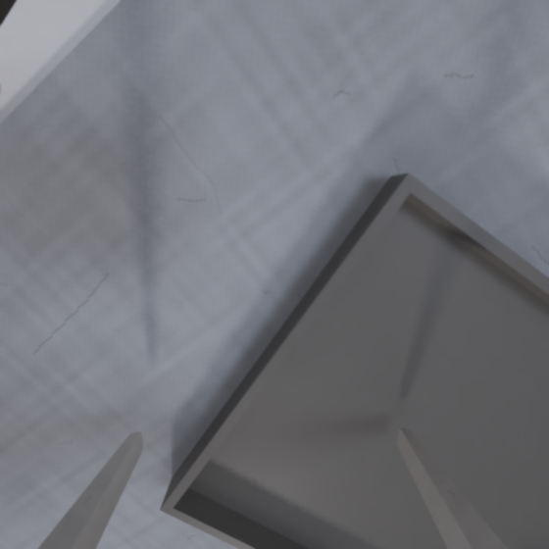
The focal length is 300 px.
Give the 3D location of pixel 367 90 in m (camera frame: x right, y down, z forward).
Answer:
(0.022, -0.044, 0.072)

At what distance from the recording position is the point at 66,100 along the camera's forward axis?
0.073 metres

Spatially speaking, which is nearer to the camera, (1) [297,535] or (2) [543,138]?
(2) [543,138]

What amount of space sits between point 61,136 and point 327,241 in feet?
0.241

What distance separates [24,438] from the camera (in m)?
0.099

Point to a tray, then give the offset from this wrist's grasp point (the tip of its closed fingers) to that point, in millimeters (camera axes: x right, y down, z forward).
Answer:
(375, 372), offset (31, -19, 1)

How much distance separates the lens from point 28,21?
0.232 feet

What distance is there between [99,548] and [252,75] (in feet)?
0.548

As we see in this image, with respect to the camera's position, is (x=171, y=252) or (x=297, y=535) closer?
(x=171, y=252)

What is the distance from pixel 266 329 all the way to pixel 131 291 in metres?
0.040

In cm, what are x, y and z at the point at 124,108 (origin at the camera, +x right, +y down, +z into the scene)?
(-3.7, -4.1, 7.3)

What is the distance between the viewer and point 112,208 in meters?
0.079

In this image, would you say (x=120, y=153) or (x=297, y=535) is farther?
(x=297, y=535)

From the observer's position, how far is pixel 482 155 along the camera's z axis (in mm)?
75

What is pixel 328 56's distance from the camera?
0.070 m

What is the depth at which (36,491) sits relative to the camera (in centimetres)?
10.5

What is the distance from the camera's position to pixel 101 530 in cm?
6.5
